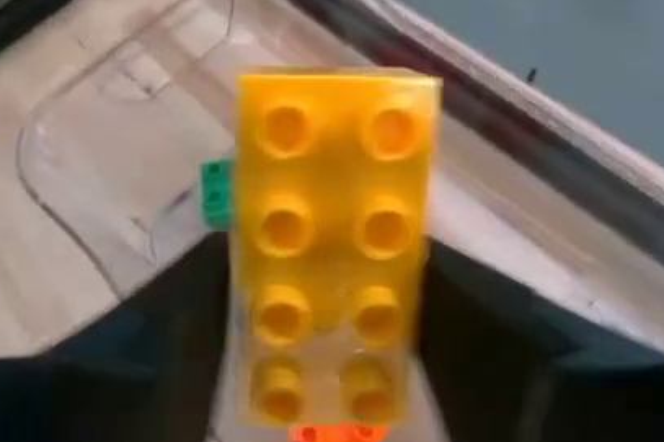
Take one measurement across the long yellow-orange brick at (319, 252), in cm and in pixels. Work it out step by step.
Physical span ≈ 3.3 cm
Endpoints: (234, 249), (428, 257)
Span in the image = sqrt((428 - 234)^2 + (257 - 249)^2) = 194 px
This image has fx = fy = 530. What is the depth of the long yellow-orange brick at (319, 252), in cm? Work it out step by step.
Depth = focal length * physical span / span in the image = 530 * 3.3 / 194 = 9.0 cm
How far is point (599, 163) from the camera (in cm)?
26.5
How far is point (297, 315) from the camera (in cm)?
8.9
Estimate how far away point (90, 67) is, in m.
0.369
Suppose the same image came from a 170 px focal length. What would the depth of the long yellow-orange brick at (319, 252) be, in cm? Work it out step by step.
Depth = focal length * physical span / span in the image = 170 * 3.3 / 194 = 2.9 cm
